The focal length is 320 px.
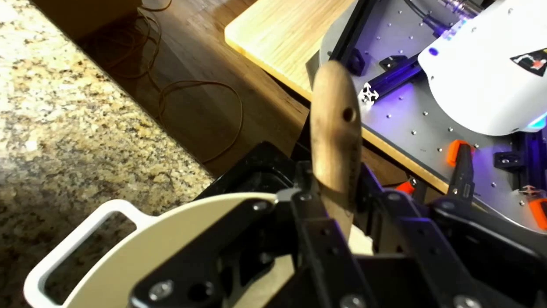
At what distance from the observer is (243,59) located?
5.215 ft

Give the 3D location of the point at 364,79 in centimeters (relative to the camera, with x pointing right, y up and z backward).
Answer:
(13.1, 10.8, -46.3)

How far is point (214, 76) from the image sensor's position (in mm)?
1525

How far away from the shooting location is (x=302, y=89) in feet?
1.50

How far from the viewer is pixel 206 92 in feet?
4.87

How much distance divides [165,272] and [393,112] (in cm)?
41.7

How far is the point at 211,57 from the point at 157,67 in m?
0.26

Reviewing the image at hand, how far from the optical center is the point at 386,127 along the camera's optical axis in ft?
1.43

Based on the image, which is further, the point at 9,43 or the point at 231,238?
the point at 9,43

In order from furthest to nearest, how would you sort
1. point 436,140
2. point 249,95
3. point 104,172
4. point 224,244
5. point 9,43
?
point 249,95 → point 9,43 → point 436,140 → point 104,172 → point 224,244

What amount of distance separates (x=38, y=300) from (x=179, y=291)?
16.8cm

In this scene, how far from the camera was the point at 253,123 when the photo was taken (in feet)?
4.74

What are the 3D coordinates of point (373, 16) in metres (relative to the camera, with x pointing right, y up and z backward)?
(0.160, 0.220, -0.517)

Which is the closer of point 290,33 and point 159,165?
point 159,165

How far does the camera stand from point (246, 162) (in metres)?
0.36

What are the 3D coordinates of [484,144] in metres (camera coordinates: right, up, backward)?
(0.291, 0.013, -0.441)

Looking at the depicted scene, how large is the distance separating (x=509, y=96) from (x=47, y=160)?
55.5 centimetres

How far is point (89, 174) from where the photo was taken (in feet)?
1.30

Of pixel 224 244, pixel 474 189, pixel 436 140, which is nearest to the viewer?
pixel 224 244

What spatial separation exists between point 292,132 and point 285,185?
1099 millimetres

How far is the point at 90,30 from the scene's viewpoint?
1.49 metres

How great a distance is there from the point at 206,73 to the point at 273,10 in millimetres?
1072

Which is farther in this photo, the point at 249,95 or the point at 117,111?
the point at 249,95
